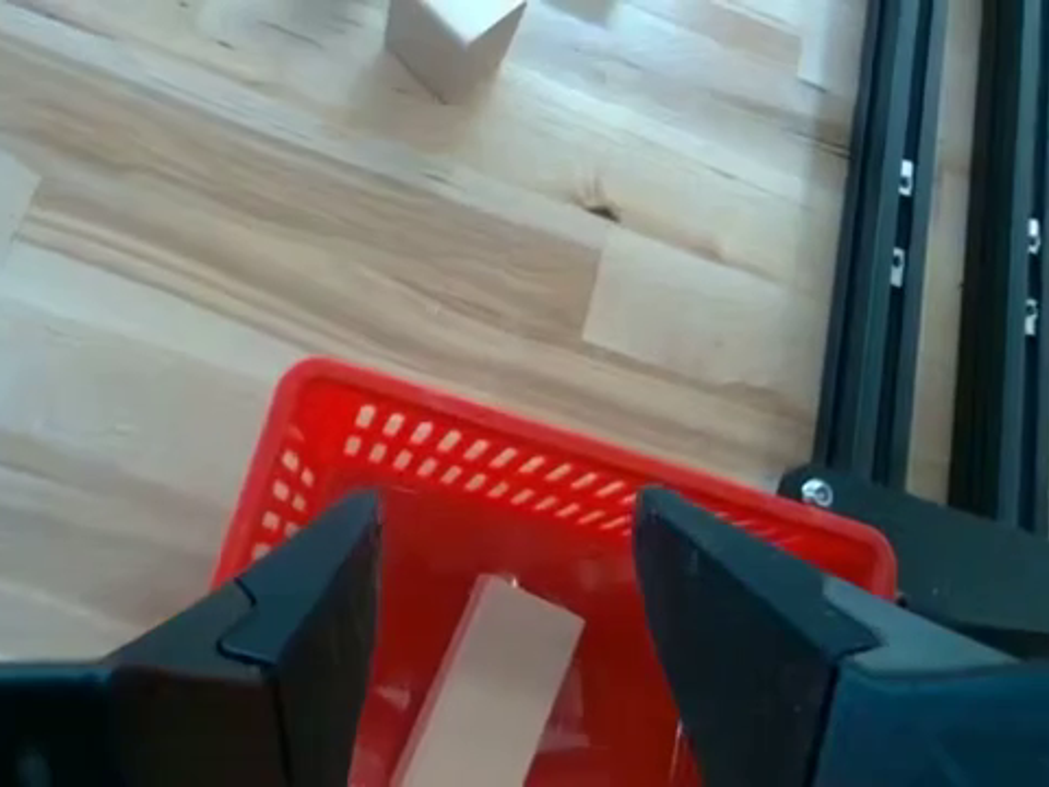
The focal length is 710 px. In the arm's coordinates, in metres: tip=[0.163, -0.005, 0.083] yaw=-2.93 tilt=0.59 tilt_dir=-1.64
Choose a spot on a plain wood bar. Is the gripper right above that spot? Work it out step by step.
Plain wood bar: at (488, 678)
Spot straight below the gripper: (424, 528)
Error right in the picture: about 0.014 m
Error up in the picture: about -0.039 m
Picture right, in the arm's axes = (cos(yaw), sin(yaw)) = (cos(-2.93), sin(-2.93)) = (-0.978, -0.210)
Picture up, in the arm's axes = (-sin(yaw), cos(yaw)) = (0.210, -0.978)
Move = error right * picture right + error up * picture up = 0.014 * (-0.978, -0.210) + (-0.039) * (0.210, -0.978) = (-0.022, 0.035) m
Goal = tip + move = (0.163, -0.005) + (-0.022, 0.035) = (0.141, 0.030) m
Distance to move = sqrt((-0.022)^2 + 0.035^2) = 0.041 m
Lined up (within 0.02 m)? 0.041 >= 0.02, so no
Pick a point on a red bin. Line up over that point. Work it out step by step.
Red bin: at (390, 447)
Spot straight below the gripper: (424, 528)
Error right in the picture: about -0.013 m
Error up in the picture: about 0.019 m
Picture right, in the arm's axes = (cos(yaw), sin(yaw)) = (cos(-2.93), sin(-2.93)) = (-0.978, -0.210)
Picture up, in the arm's axes = (-sin(yaw), cos(yaw)) = (0.210, -0.978)
Move = error right * picture right + error up * picture up = -0.013 * (-0.978, -0.210) + 0.019 * (0.210, -0.978) = (0.017, -0.016) m
Goal = tip + move = (0.163, -0.005) + (0.017, -0.016) = (0.180, -0.021) m
Distance to move = sqrt(0.017^2 + (-0.016)^2) = 0.023 m
Already lined up (within 0.02 m)? 0.023 >= 0.02, so no
